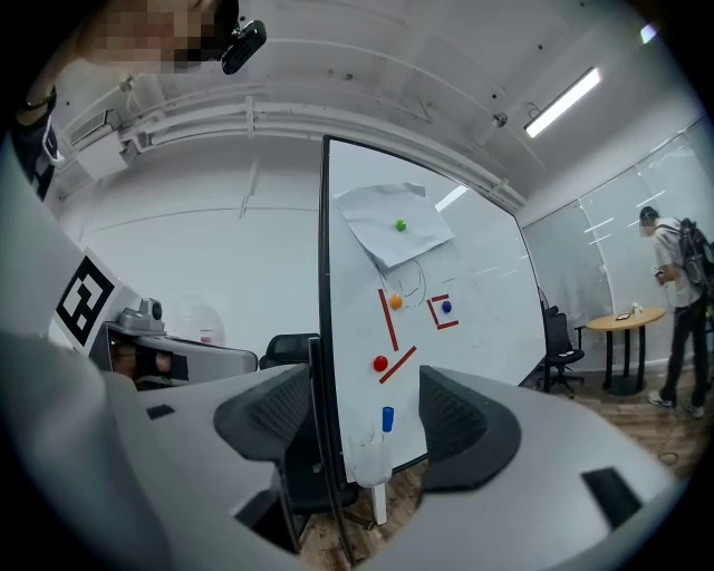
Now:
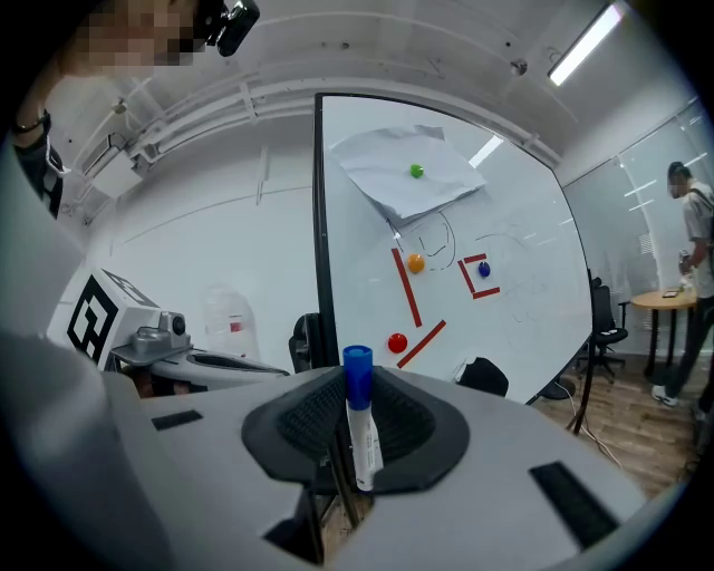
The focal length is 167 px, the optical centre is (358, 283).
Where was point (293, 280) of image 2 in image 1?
[269, 299]
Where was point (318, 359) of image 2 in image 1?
[318, 374]
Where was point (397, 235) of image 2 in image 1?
[383, 279]
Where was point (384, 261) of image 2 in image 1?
[372, 299]
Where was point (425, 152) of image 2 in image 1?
[409, 207]
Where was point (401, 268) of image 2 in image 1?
[384, 304]
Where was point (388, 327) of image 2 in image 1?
[374, 350]
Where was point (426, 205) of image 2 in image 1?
[406, 256]
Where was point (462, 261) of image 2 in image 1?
[430, 300]
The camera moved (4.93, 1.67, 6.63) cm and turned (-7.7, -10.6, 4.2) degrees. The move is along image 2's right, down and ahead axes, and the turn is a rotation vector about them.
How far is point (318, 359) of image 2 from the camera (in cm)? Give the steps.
Same point in image 1: (318, 374)
Lens distortion: too large to triangulate
Estimated depth ≈ 21.2 cm
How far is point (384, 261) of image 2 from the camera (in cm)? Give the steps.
Same point in image 1: (372, 299)
Lens distortion: small
Corrected for the turn = (372, 299) rotated by (7.7, 10.6, -4.2) degrees = (404, 274)
Parallax in x = 404 - 384 = 20 px
Pixels from centre = 404 - 358 = 46 px
Depth = (focal length * move right - pixels from centre * move ahead) / parallax = (167 * 4.93 - 46 * 6.63) / 20 = (823.31 - 304.98) / 20 = 518.33 / 20 = 25.9 cm
